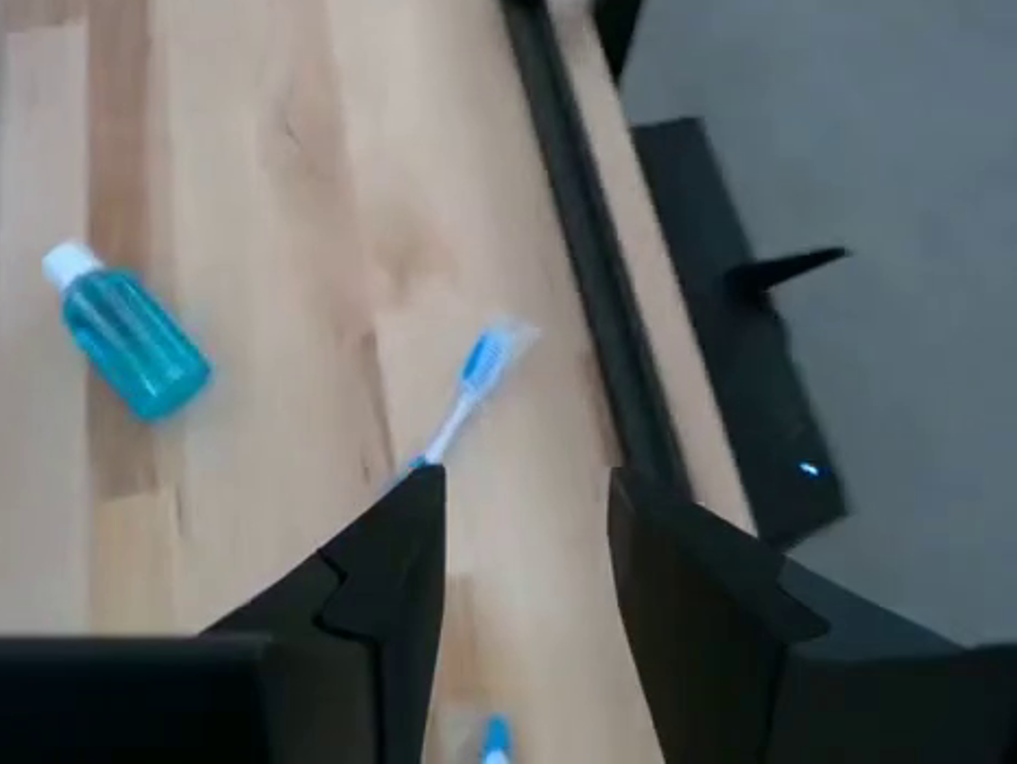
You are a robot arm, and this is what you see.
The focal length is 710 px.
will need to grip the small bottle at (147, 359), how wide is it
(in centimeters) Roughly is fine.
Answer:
I'd estimate 4 cm.
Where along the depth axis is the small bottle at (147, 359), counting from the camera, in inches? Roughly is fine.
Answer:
Maybe 12 in.
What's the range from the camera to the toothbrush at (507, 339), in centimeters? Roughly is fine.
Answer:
32 cm from the camera.
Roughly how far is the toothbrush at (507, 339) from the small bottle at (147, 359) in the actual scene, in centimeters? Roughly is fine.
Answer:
~16 cm
